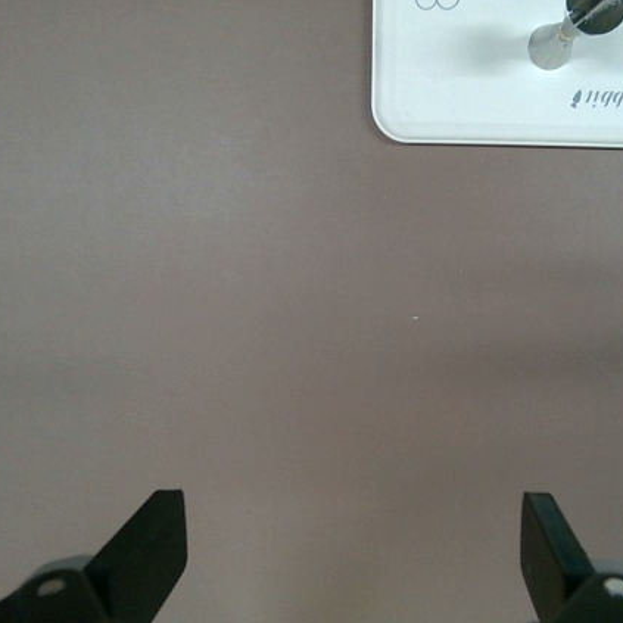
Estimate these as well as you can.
> how much left or right till im lined up with the jigger located at (598, 2)
Use inches. A rough figure will do.
Right by 6 inches.
> In the wrist camera's image, what's the vertical gap between the jigger located at (598, 2) and the gripper's pointing direction? Use inches. A rough figure will do.
Up by 10 inches.
> How far forward along the gripper's axis does the jigger located at (598, 2) sit relative to the gripper's fingertips? Use inches. A rough figure will do.
11 inches.
